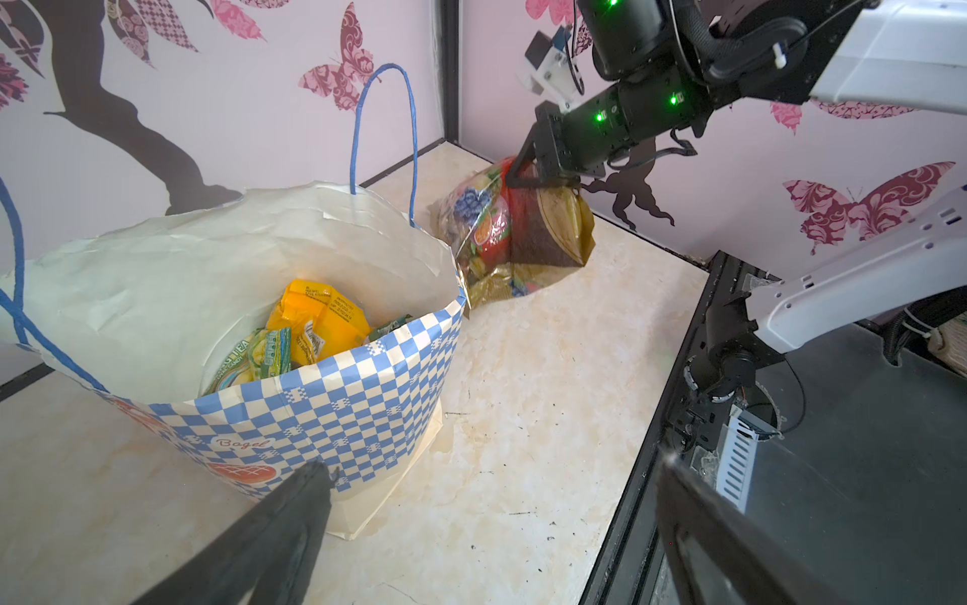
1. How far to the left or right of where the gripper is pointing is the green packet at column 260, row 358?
Measured sideways from the fingers, the position of the green packet at column 260, row 358 is 27.4 cm to the left.
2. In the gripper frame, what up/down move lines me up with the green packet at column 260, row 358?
The up/down offset of the green packet at column 260, row 358 from the tool axis, in the gripper's own frame, is 16.5 cm down.
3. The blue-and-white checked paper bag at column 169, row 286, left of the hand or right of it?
Relative to the gripper, the blue-and-white checked paper bag at column 169, row 286 is on the left.
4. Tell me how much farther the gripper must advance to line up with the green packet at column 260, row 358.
To be level with the green packet at column 260, row 358, the gripper must still advance 26.6 cm.
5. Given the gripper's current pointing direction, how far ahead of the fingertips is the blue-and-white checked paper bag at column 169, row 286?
Measured along the approach axis, the fingertips are short of the blue-and-white checked paper bag at column 169, row 286 by 25.0 cm.
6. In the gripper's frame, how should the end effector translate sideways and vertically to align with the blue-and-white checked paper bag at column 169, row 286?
The alignment correction needed for the blue-and-white checked paper bag at column 169, row 286 in the gripper's frame is 32.9 cm to the left and 6.7 cm down.
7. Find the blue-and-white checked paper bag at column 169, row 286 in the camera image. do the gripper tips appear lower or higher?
The gripper tips are lower in the camera image.
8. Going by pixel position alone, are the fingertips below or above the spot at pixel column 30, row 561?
In the image, the fingertips are above the spot at pixel column 30, row 561.
